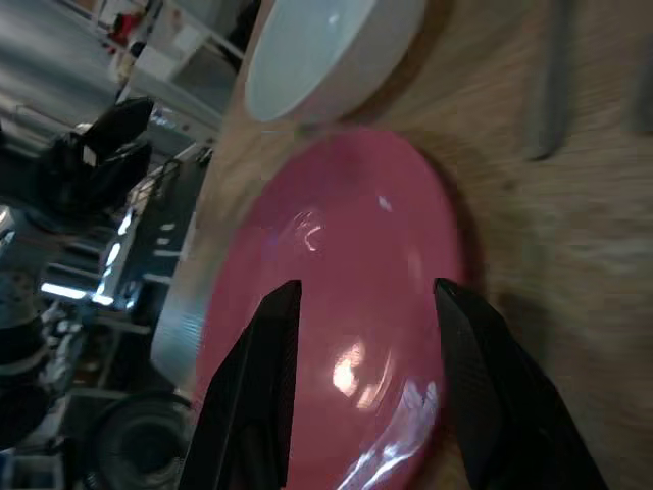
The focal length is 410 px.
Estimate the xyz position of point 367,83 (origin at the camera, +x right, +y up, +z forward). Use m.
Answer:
(0.021, 0.081, 0.214)

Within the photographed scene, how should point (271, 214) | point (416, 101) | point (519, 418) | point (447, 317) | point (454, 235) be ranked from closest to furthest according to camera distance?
point (519, 418) < point (447, 317) < point (454, 235) < point (416, 101) < point (271, 214)

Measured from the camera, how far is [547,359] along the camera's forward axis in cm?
11.2

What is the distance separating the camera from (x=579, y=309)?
109 millimetres

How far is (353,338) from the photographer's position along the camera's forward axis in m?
0.176

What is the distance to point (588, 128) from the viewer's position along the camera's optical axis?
4.74 inches

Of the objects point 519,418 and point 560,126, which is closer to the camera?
point 519,418

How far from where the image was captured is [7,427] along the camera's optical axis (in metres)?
0.399

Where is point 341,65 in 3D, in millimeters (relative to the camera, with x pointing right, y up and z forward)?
(7, 83, 197)

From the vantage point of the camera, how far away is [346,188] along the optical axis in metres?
0.212

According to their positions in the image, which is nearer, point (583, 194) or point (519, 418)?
point (519, 418)

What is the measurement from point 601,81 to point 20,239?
389mm

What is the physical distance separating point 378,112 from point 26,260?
0.321 metres

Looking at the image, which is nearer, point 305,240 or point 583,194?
point 583,194

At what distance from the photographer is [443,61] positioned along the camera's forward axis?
18.7 cm

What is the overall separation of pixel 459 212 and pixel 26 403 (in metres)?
0.463

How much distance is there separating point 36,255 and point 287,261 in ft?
0.801

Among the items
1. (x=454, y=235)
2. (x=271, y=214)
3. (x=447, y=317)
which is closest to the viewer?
(x=447, y=317)

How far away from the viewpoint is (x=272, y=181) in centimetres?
26.5

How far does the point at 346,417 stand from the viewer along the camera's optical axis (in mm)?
161

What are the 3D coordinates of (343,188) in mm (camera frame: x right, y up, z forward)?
(8, 26, 214)

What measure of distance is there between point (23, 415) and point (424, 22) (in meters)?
0.492
